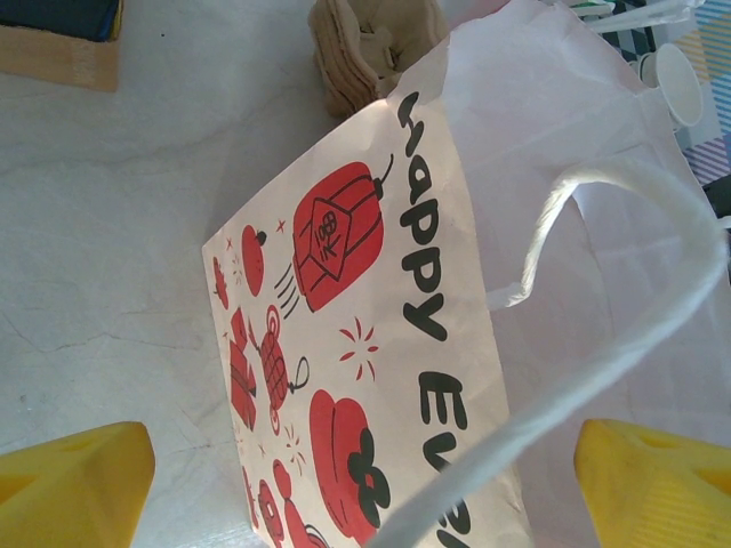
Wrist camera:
Q1. Determine whether point (406, 95) or point (66, 412) is closer to the camera.
A1. point (406, 95)

Q2. The bag wall at pixel (343, 285) or point (93, 453), farther from camera?
A2. bag wall at pixel (343, 285)

Q3. Depth-wise, which is further back, point (110, 528) or point (242, 320)?
A3. point (242, 320)

Q4. Between point (338, 490) and point (107, 228), what's closest to the camera?
A4. point (338, 490)

